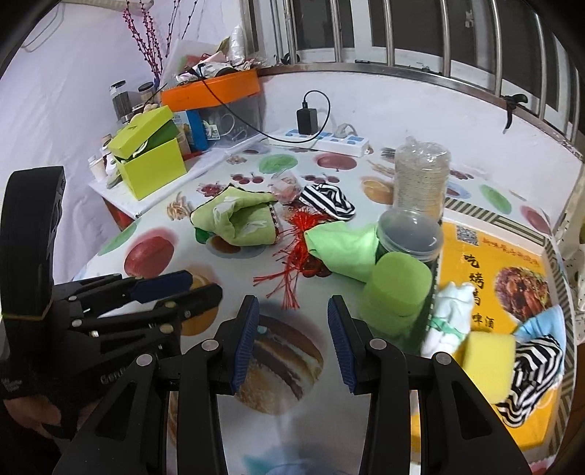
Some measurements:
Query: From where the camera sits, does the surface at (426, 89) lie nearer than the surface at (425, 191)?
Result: nope
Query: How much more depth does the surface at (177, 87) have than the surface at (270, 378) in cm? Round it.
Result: ~28 cm
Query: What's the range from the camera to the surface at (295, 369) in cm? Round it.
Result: ~17 cm
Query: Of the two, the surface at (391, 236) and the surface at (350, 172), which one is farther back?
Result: the surface at (350, 172)
